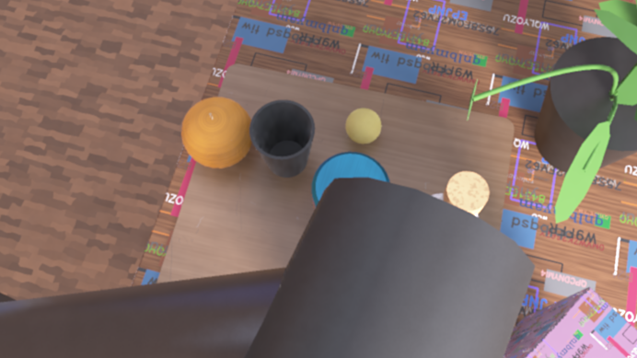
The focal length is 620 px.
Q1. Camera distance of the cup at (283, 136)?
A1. 700 mm.

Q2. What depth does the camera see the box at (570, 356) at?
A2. 457 mm.

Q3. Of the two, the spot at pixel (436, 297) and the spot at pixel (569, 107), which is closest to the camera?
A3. The spot at pixel (436, 297).

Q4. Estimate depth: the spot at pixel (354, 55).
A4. 752 mm.

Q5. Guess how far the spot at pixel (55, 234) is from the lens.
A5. 1601 mm.

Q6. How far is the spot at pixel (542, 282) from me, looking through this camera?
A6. 653 mm.

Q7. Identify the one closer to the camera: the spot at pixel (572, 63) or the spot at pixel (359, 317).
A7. The spot at pixel (359, 317).

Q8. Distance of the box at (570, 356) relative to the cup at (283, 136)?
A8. 376 mm.

